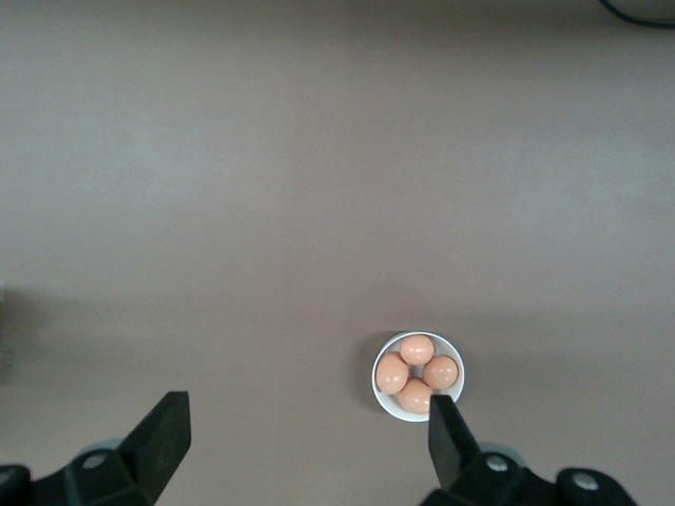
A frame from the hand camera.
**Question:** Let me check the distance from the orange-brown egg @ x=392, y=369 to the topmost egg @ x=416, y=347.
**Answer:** Approximately 4.1 centimetres.

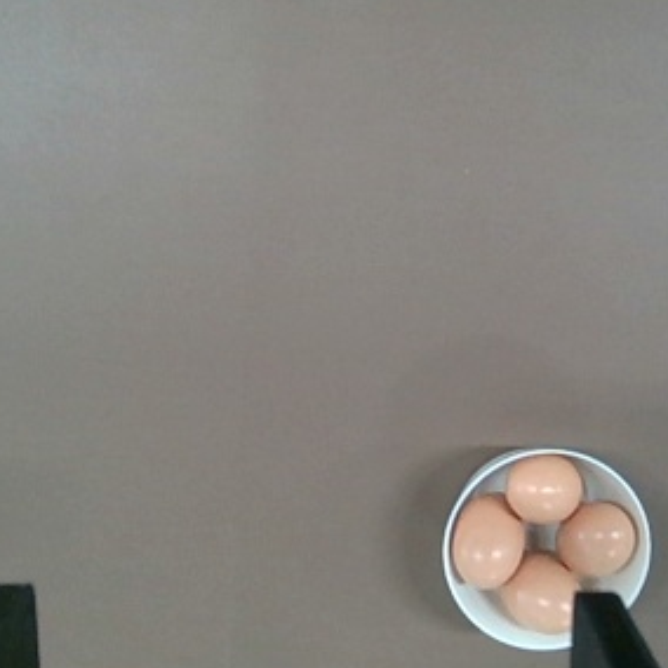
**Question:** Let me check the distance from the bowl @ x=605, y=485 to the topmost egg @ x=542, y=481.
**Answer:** Approximately 4.6 centimetres.

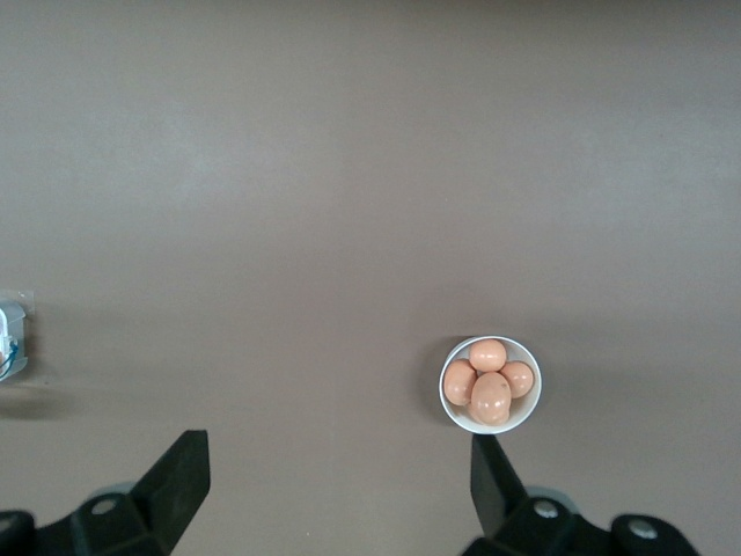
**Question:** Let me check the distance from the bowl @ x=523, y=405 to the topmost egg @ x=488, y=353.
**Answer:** Approximately 8.2 centimetres.

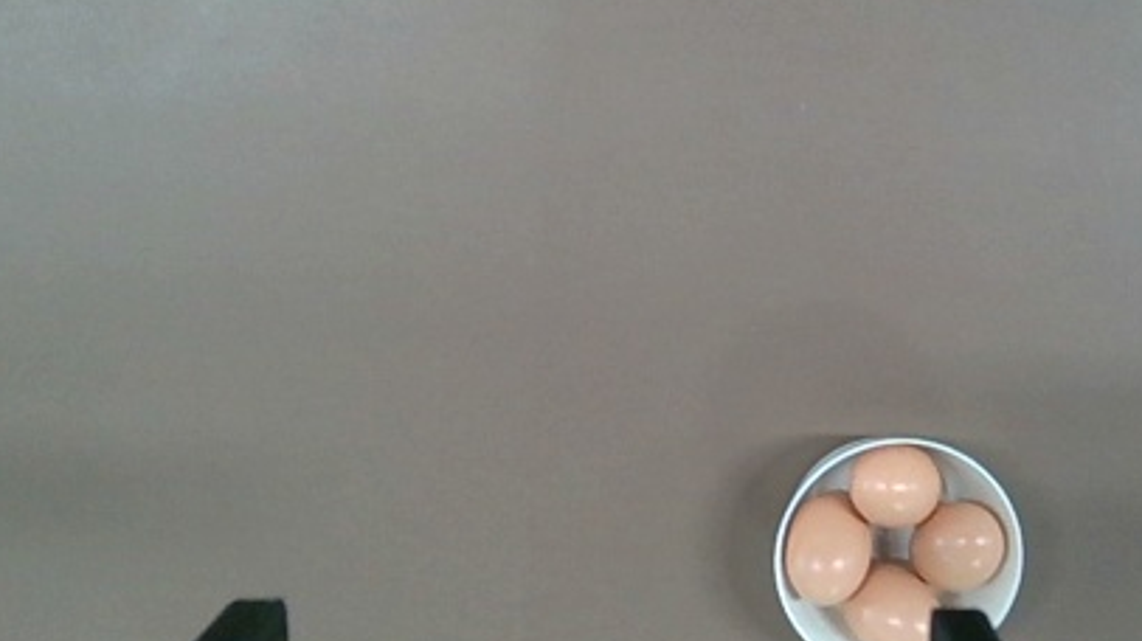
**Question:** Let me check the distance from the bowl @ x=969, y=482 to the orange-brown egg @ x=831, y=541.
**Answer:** Approximately 7.6 centimetres.

